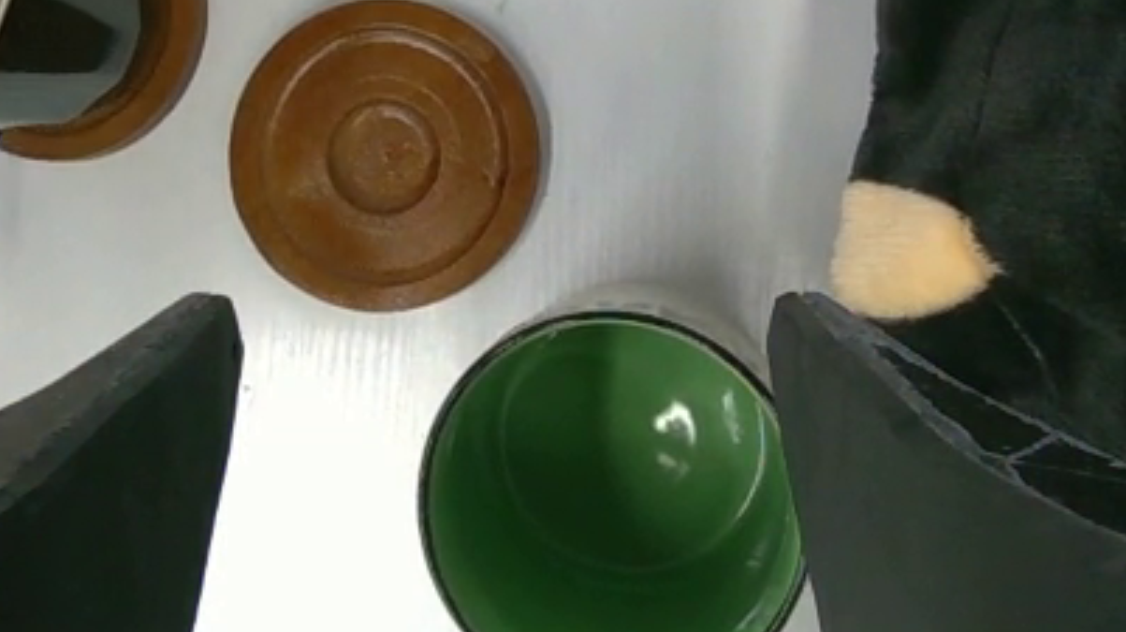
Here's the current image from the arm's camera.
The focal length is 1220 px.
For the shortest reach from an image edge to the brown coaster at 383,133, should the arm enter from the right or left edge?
left

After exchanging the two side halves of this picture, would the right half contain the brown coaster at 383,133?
yes

